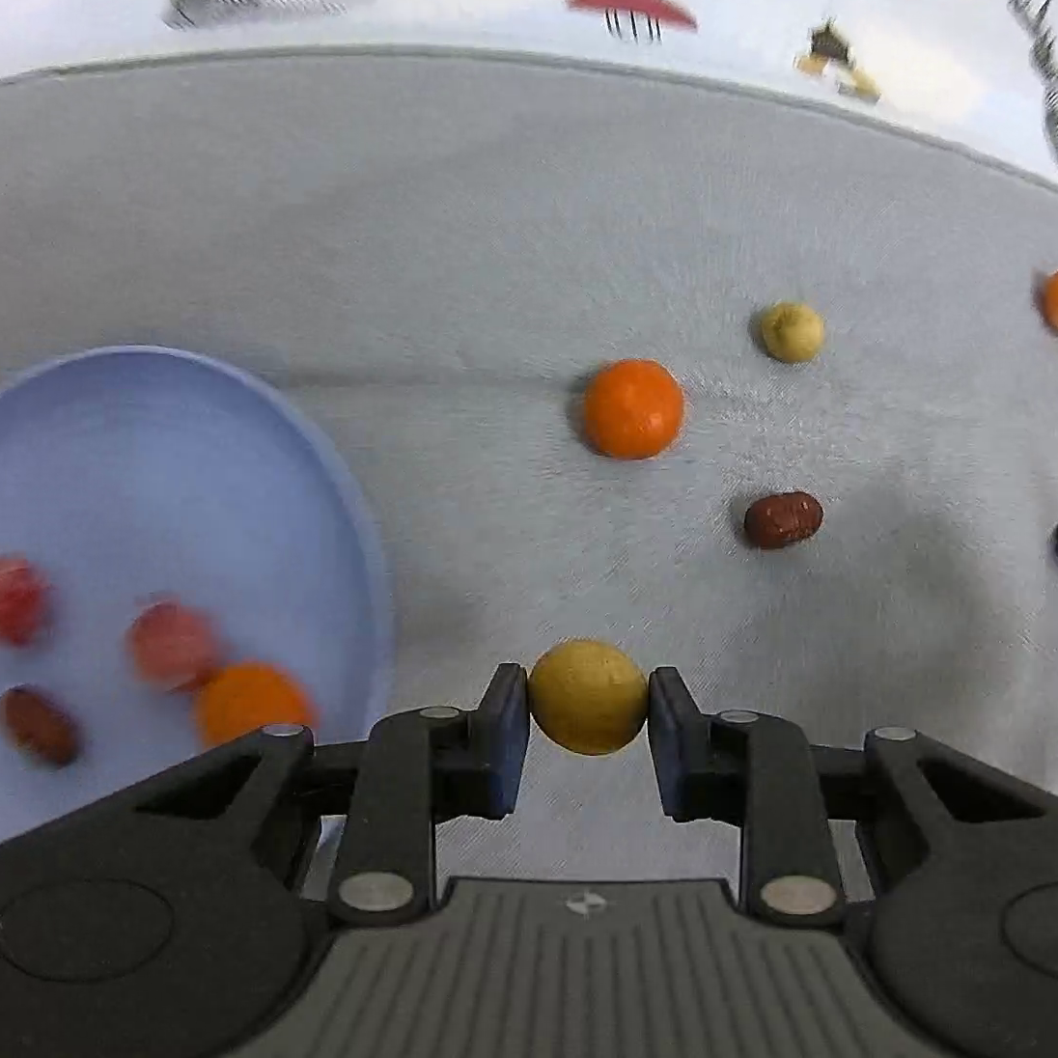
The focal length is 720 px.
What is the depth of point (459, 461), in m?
0.25
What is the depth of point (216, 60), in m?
0.28
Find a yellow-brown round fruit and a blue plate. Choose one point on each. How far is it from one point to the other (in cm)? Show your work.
Yellow-brown round fruit: at (583, 684), depth ~ 12.9 cm
Blue plate: at (138, 471), depth ~ 21.3 cm
Difference in the image plane ~ 16.2 cm
Depth difference = 21.3 - 12.9 = 8.4 cm
Distance = sqrt(difference in the image plane**2 + depth difference**2) = sqrt(16.2**2 + 8.4**2) = 18.2 cm
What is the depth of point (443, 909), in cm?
5.8
